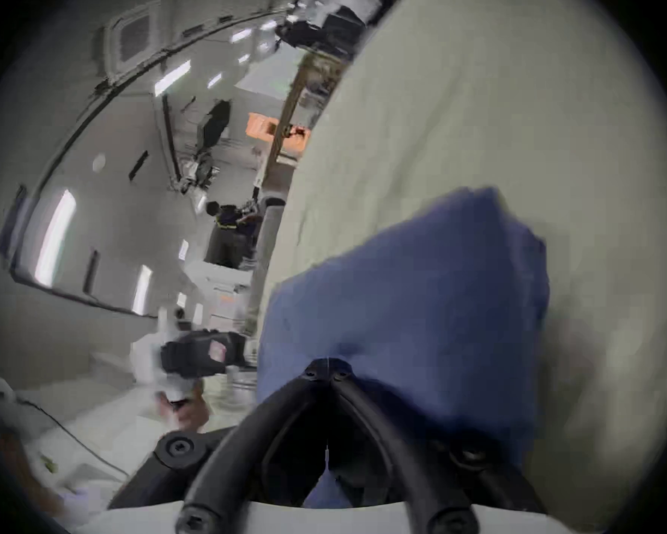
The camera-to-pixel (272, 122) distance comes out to 6.14 m.
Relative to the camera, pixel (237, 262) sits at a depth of 6.76 m.
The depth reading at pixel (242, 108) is 5.43 m.
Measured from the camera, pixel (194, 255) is 6.50 m away.
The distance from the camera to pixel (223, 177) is 6.66 m.
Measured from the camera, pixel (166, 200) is 5.64 m away.
